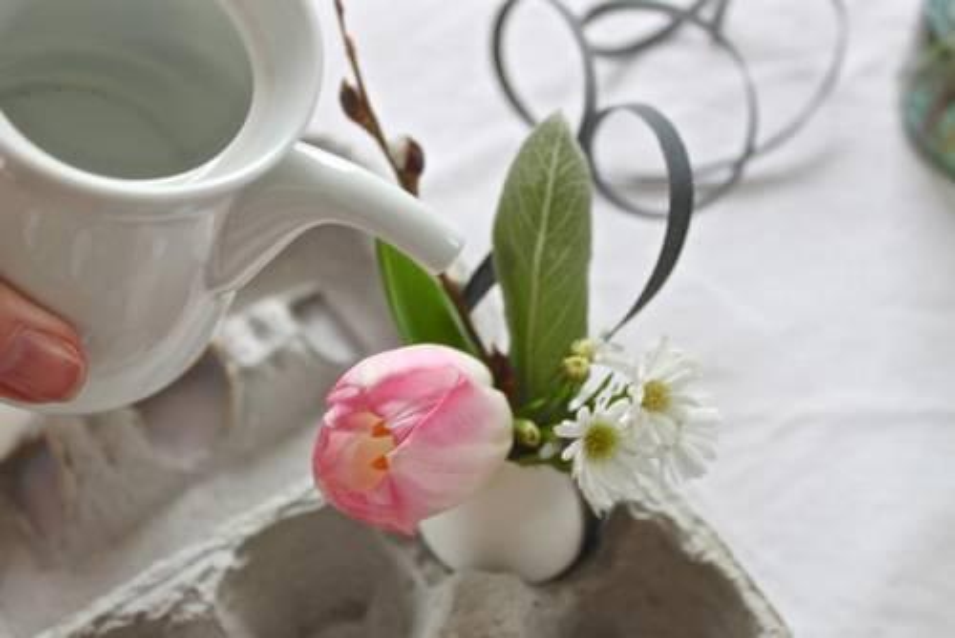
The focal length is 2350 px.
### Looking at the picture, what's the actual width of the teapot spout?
roughly 1.7cm

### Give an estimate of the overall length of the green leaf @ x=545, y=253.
roughly 7.2cm

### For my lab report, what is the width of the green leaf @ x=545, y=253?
roughly 2.3cm

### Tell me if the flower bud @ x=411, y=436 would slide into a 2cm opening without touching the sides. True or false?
false

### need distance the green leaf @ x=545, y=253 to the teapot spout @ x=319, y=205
roughly 7.0cm

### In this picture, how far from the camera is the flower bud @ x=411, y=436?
roughly 55.5cm

